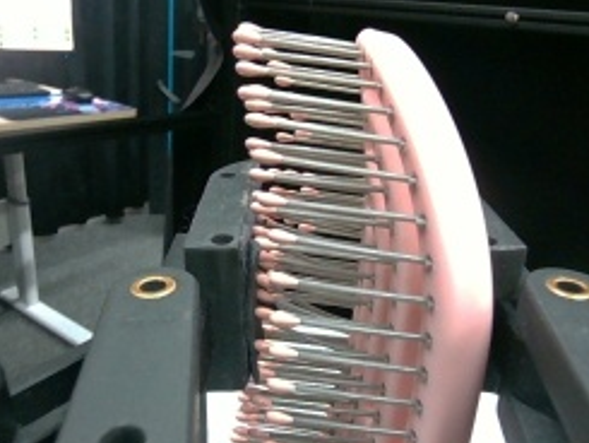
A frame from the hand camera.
depth check: the spot at (x=70, y=162) vs the spot at (x=73, y=3), which is farther
Probably the spot at (x=70, y=162).
depth check: the spot at (x=176, y=321) vs the spot at (x=138, y=6), which is farther
Probably the spot at (x=138, y=6).
depth check: the spot at (x=566, y=294) vs the spot at (x=73, y=198), which is farther
Probably the spot at (x=73, y=198).
The spot at (x=70, y=162) and the spot at (x=138, y=6): distance? [metres]
About 0.71 metres, straight-line.
Give me the depth of the spot at (x=294, y=1). [metres]
Its depth is about 1.26 metres.
distance the spot at (x=566, y=294) and the spot at (x=176, y=321)
[metres]
About 0.06 metres, straight-line.
Straight-line distance, the spot at (x=73, y=3) to the spot at (x=73, y=198)? [metres]
I get 0.97 metres.
